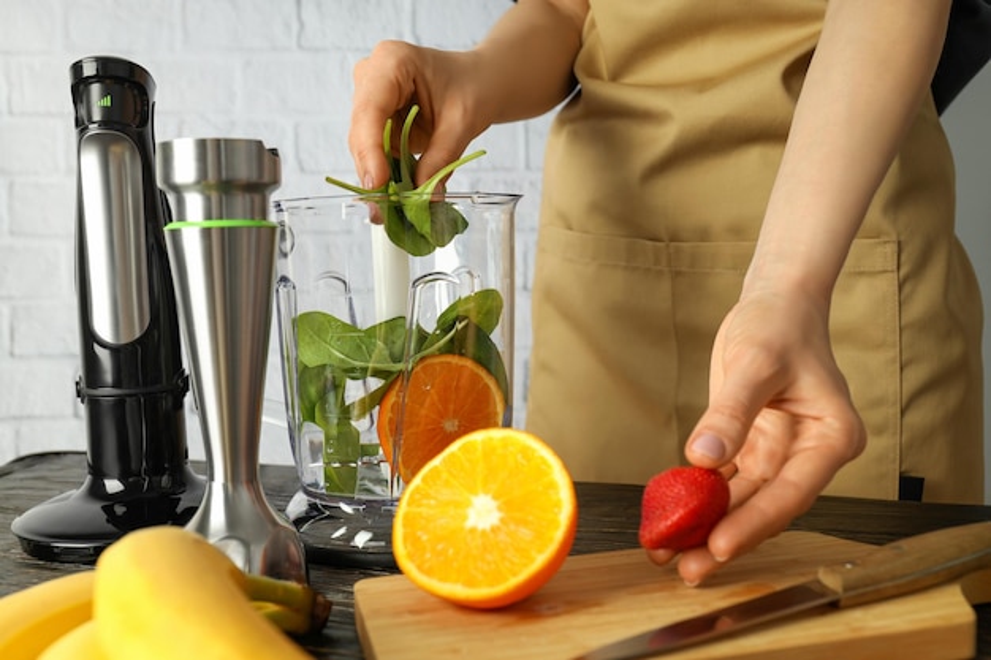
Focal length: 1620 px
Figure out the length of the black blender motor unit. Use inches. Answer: 9.5
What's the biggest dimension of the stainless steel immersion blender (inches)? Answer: 7.2
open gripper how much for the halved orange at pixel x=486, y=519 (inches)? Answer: 2.9
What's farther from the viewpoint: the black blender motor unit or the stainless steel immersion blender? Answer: black blender motor unit
